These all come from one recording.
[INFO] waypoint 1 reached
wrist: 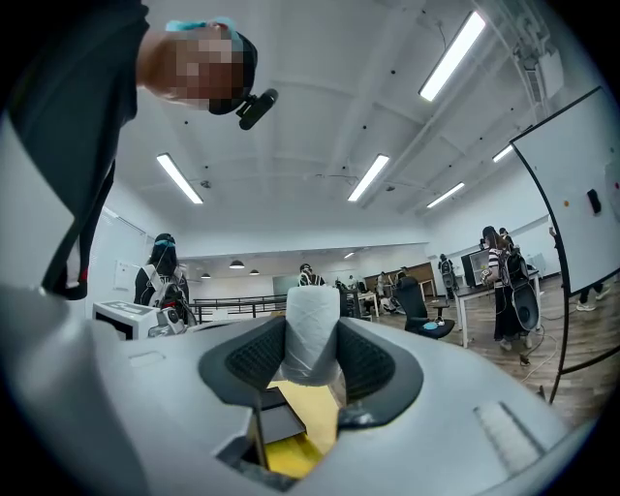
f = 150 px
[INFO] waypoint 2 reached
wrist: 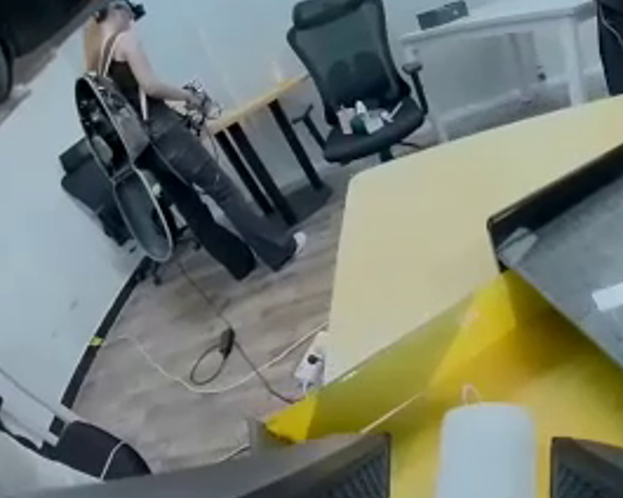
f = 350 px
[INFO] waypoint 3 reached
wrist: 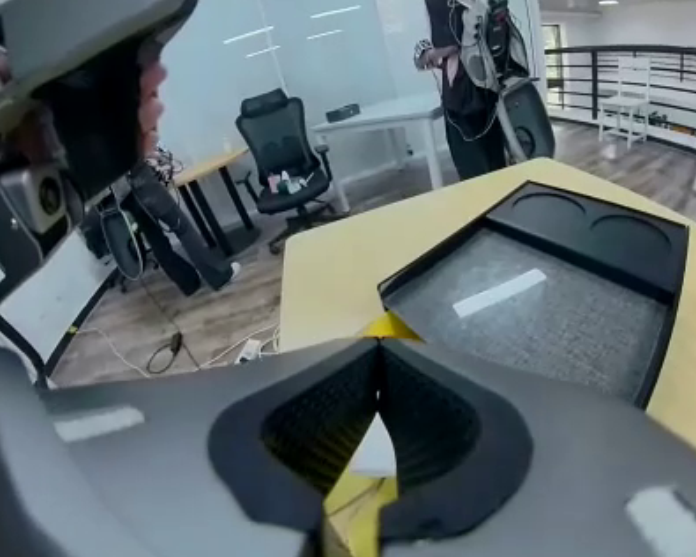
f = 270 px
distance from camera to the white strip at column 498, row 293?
19cm.

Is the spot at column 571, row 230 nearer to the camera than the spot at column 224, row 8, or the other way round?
The spot at column 571, row 230.

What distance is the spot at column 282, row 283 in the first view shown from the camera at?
601cm.

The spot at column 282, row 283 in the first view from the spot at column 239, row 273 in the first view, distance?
195cm.

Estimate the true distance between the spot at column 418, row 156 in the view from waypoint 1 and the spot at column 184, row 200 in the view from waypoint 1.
561cm.

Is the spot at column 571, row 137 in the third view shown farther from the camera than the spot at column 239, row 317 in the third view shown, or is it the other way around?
The spot at column 571, row 137 in the third view shown.

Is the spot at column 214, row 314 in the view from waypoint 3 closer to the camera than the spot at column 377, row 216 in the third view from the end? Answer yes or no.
Yes.

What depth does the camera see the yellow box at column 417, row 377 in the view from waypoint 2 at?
16cm.

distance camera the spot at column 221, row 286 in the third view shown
176cm.

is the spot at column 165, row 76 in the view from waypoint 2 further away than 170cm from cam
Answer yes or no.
Yes.

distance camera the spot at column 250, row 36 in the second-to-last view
226cm.

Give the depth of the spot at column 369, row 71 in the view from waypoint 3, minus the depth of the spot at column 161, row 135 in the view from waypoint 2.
48cm.

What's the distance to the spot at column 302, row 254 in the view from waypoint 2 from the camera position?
189cm.

